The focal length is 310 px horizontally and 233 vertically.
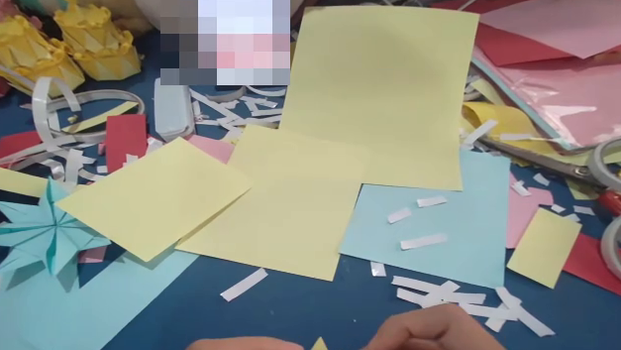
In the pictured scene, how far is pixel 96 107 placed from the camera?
1.019ft

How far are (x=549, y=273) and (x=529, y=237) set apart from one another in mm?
35

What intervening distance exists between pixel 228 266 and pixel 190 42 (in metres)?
0.317

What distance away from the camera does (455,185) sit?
250 mm

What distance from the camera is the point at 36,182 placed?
0.699ft

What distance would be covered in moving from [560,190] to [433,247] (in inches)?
5.01

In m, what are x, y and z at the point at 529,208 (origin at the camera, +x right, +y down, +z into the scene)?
(0.161, 0.034, 0.236)

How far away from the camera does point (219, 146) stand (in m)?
0.262

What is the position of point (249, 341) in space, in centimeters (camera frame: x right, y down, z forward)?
(-2.2, 8.1, 9.9)

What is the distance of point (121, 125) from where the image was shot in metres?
0.278

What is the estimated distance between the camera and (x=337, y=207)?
22.9cm

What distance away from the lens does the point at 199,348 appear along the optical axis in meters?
0.092

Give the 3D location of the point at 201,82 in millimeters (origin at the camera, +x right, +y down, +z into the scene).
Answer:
(-111, -118, 351)

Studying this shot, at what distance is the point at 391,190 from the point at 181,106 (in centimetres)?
19.3

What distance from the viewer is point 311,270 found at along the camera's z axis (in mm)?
186

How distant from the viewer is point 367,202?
0.233m

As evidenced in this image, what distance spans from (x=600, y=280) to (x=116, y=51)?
0.450m
